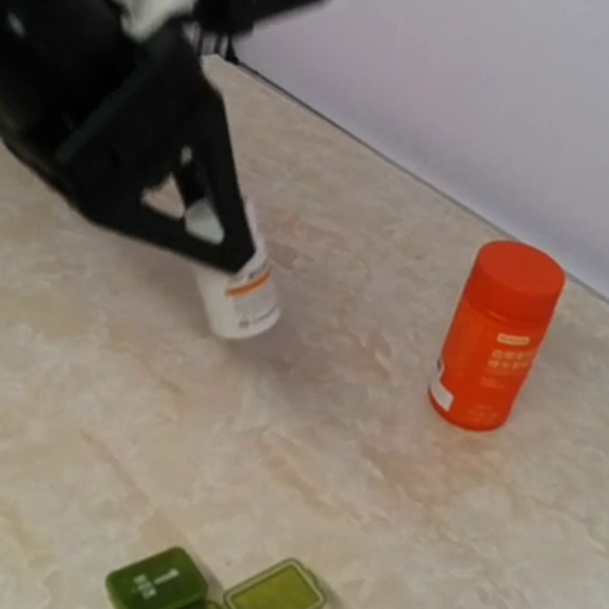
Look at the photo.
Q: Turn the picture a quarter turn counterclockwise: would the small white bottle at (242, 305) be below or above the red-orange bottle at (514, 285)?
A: Below
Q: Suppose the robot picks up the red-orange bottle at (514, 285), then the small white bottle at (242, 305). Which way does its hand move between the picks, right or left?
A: Left
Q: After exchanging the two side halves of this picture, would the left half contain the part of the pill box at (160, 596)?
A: No
